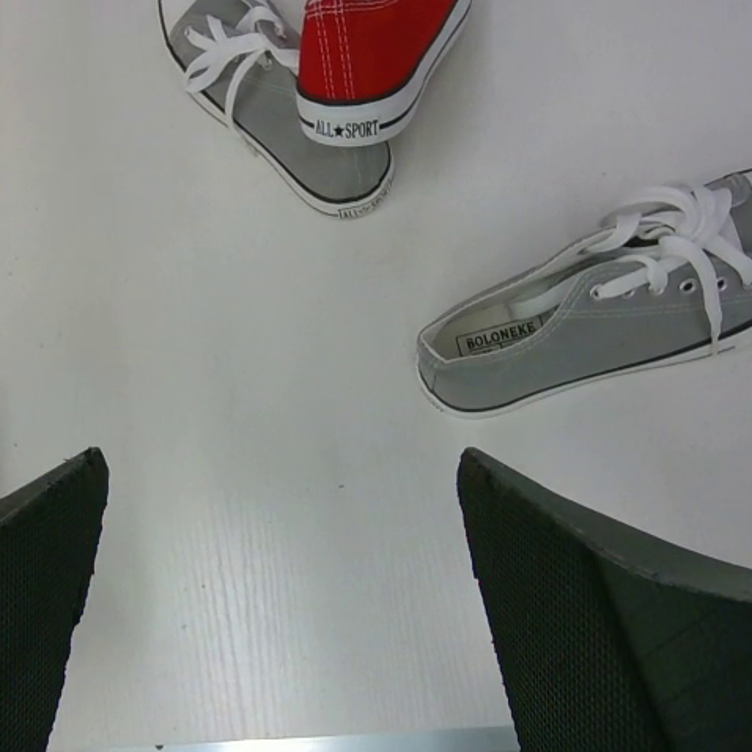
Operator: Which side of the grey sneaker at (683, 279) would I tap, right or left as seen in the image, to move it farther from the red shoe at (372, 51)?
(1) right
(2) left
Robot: 2
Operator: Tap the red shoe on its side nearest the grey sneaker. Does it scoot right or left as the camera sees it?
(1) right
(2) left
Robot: 2
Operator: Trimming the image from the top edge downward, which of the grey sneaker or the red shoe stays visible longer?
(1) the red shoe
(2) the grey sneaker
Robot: 2
